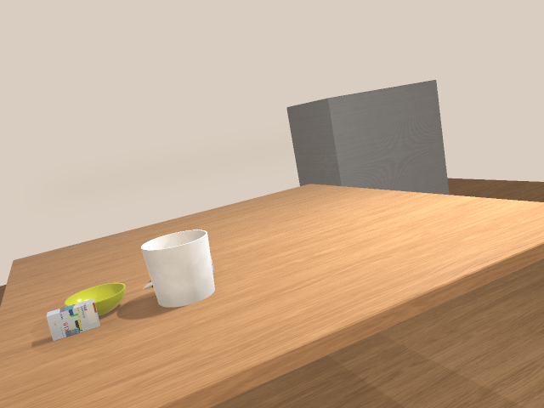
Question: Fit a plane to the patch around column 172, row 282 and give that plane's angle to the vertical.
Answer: Around 4 deg

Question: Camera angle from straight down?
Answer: Around 80 deg

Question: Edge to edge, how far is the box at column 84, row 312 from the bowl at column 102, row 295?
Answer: Around 7 millimeters

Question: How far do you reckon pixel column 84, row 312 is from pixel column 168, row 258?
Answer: Around 164 millimeters

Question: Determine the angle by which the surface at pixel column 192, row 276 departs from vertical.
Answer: Around 4 deg

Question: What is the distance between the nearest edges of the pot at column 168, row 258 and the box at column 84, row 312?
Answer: Around 100 millimeters

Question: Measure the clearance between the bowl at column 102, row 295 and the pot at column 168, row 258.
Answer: Around 54 millimeters

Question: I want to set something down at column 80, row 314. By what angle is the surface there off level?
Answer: Around 90 deg

